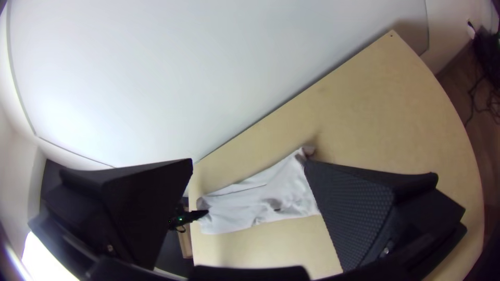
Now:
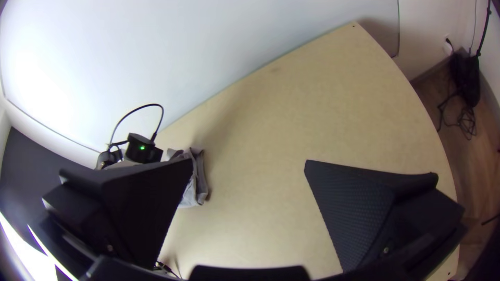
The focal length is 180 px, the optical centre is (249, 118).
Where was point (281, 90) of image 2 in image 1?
[331, 111]
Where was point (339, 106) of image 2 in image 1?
[388, 127]
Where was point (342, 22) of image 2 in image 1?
[378, 29]
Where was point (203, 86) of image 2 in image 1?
[251, 109]
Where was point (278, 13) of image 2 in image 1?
[318, 32]
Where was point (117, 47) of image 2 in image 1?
[156, 85]
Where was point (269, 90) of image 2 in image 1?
[319, 111]
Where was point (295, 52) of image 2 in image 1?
[339, 69]
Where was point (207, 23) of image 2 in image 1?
[249, 51]
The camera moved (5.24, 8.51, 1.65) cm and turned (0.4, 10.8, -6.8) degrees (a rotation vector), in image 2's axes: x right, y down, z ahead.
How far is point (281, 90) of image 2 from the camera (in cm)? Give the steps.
Match in image 1: (331, 111)
Lens distortion: too large to triangulate
Estimated depth ≈ 48.8 cm
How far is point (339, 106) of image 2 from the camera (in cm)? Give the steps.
Match in image 1: (388, 127)
Lens distortion: too large to triangulate
Estimated depth ≈ 37.2 cm
